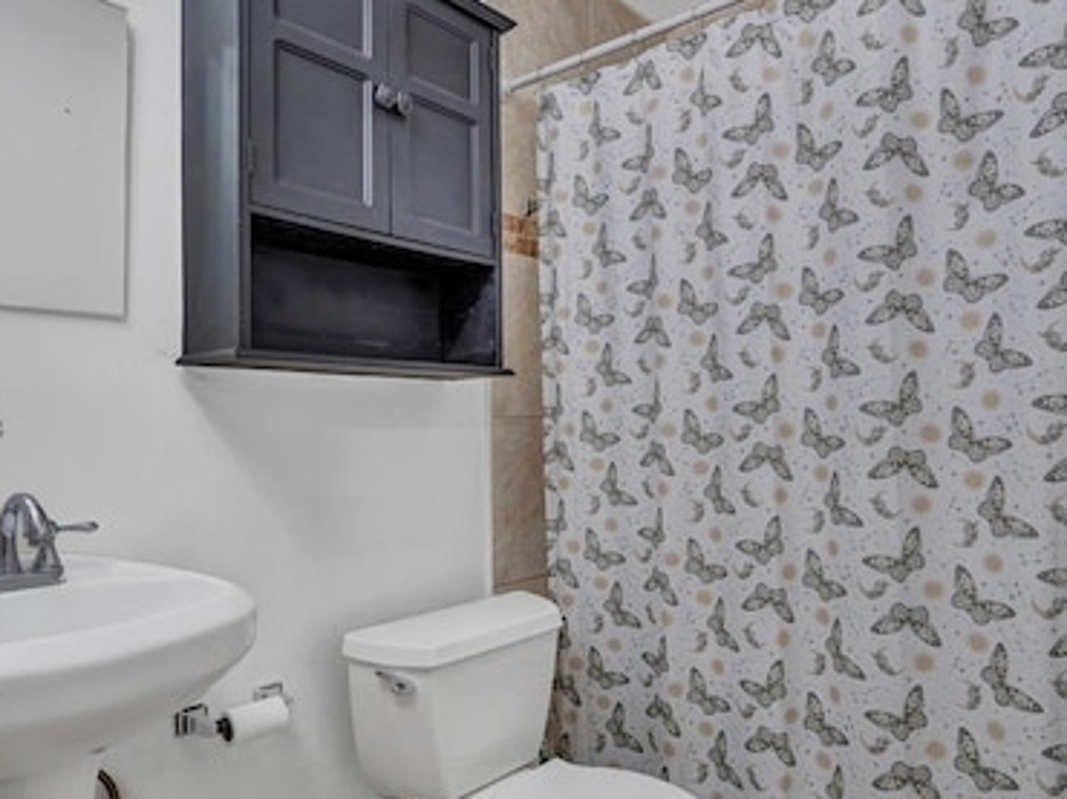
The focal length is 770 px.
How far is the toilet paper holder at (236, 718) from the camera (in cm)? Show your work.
Opposite edges: (173, 732), (291, 702)
Real size ≈ 21.2 cm
Apparent size = √((291 − 173)² + (732 − 702)²) = 122 px
Depth = focal length × real size ÷ apparent size = 770 × 21.2 ÷ 122 = 133.8 cm
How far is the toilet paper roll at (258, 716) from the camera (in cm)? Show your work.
Opposite edges: (217, 729), (290, 709)
Real size ≈ 13.2 cm
Apparent size = √((290 − 217)² + (729 − 709)²) = 76 px
Depth = focal length × real size ÷ apparent size = 770 × 13.2 ÷ 76 = 133.7 cm
